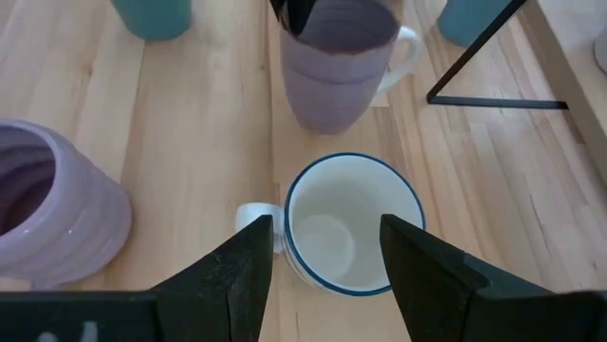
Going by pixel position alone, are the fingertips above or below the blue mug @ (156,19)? Below.
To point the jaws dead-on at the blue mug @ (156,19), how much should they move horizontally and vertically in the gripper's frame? Left 16.1 cm, then up 9.3 cm.
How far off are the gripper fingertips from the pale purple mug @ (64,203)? 15.2 cm.
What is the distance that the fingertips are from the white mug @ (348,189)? 12.5 cm.
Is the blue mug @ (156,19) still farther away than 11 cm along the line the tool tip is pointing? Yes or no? Yes.
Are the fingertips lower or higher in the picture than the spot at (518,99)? Lower.
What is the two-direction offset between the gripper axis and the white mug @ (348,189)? Right 2.5 cm, then down 3.7 cm.
